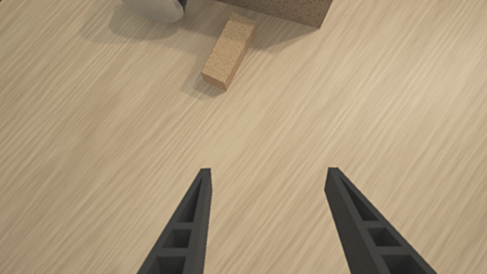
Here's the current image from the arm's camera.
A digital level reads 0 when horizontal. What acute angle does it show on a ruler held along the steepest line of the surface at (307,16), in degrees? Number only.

90

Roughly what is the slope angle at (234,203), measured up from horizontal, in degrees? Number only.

0

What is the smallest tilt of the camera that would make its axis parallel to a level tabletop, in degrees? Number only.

81

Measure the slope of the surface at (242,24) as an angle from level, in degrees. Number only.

0

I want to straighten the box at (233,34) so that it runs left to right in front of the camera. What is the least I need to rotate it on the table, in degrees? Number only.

64

